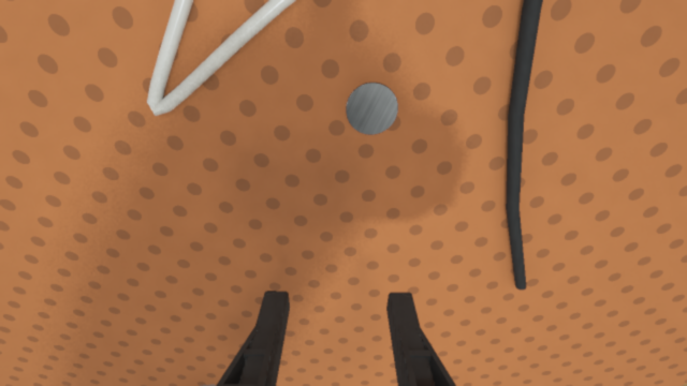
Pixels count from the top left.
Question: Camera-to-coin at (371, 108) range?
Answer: approximately 5.3 in

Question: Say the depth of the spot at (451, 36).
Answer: approximately 4.8 in

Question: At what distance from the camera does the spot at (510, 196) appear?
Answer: approximately 6.2 in

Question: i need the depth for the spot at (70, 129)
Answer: approximately 5.6 in

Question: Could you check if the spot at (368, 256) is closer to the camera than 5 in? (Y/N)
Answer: N

